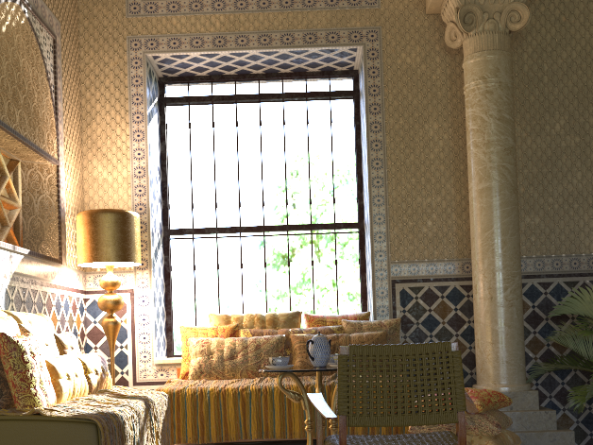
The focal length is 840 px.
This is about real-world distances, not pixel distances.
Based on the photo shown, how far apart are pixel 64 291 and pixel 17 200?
125 centimetres

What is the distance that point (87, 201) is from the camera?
10.8 m

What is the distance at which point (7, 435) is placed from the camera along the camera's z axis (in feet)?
19.4

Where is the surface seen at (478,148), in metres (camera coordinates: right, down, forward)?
(2.15, -0.86, 10.00)

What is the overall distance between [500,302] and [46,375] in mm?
5402

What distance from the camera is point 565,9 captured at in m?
11.1

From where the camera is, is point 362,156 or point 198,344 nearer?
point 198,344

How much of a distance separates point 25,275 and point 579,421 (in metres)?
6.90

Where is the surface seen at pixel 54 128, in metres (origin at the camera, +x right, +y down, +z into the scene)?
(-2.77, -1.07, 9.74)

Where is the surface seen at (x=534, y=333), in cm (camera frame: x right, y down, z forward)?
(303, 142, 1054)

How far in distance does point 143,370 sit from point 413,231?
12.7 ft

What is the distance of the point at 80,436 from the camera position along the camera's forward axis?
19.4ft

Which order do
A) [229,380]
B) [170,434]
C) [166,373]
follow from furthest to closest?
[166,373]
[229,380]
[170,434]

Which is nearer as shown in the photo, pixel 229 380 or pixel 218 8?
pixel 229 380

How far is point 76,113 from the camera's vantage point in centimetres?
1078

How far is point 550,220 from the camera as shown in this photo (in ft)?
35.2

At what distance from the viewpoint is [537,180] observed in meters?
10.8

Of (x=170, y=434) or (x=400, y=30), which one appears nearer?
(x=170, y=434)

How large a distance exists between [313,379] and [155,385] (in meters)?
2.27

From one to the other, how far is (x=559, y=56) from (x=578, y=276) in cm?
284

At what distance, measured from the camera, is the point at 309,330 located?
1013cm

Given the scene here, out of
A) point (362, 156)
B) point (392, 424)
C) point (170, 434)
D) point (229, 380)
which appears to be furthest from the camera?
point (362, 156)

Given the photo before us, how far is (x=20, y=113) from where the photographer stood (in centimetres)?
858
